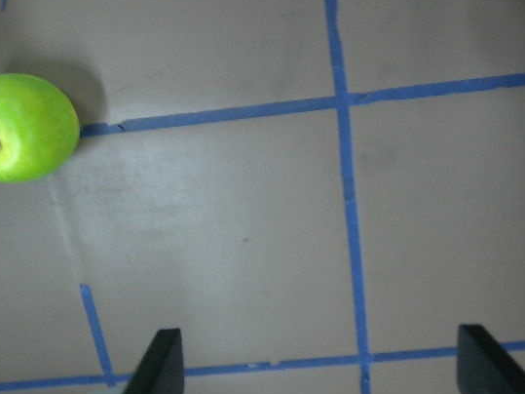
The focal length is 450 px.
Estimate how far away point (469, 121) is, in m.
0.355
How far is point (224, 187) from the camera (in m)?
0.378
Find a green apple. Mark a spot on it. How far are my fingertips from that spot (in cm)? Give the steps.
Where the fingertips would meet: pixel (316, 336), depth ≈ 16.0 cm
Green apple: pixel (24, 127), depth ≈ 31.0 cm
Ahead = object depth - fingertip depth = 31.0 - 16.0 = 15.0 cm
Right of the fingertips ≈ -18.9 cm
Down from the fingertips ≈ -8.9 cm
Straight-line distance = √(ahead² + right² + down²) = √(15.0² + (-18.9)² + (-8.9)²) = 25.7 cm
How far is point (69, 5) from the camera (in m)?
0.342
